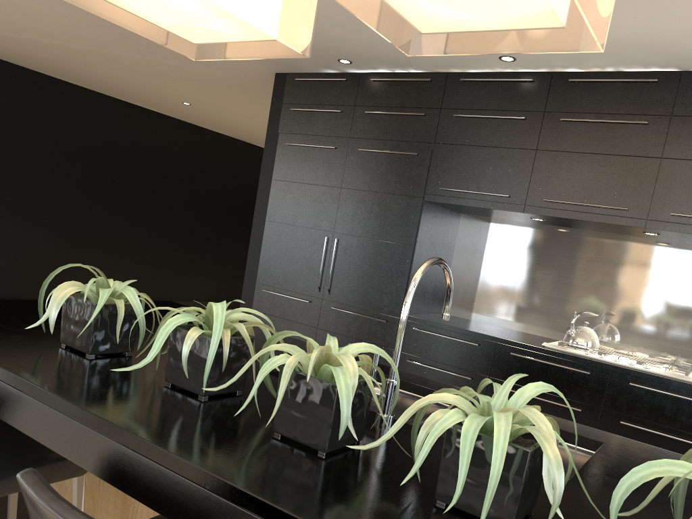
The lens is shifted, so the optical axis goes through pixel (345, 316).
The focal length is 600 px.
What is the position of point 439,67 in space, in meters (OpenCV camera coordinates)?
(0.63, -1.69, 4.04)

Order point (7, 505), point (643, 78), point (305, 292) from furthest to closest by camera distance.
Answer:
1. point (305, 292)
2. point (643, 78)
3. point (7, 505)

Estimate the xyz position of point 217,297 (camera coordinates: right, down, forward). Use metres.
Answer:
(-2.11, -0.31, 9.76)

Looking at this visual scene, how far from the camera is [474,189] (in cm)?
399

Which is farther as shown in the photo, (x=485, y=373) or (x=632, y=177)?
(x=485, y=373)

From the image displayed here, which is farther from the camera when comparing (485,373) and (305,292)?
(305,292)

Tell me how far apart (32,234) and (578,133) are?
6151 mm

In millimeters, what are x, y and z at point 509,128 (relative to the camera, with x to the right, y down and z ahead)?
(1058, -1218, 3852)

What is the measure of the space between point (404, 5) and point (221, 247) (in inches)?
332

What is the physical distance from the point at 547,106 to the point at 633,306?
1.48 meters

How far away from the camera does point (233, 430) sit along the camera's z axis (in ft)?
4.03

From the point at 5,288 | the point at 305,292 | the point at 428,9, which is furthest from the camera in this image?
the point at 5,288

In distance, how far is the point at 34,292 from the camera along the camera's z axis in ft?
23.7

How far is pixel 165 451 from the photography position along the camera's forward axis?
107 cm

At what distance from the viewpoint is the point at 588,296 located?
4.26m

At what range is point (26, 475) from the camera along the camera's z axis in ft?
3.69

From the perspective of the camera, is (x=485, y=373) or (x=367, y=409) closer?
(x=367, y=409)

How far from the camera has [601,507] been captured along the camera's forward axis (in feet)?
3.81

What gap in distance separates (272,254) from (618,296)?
2664 mm

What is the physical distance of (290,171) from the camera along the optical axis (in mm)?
4838

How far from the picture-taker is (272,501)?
944mm

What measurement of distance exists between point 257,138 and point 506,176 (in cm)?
595

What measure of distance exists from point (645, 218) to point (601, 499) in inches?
106
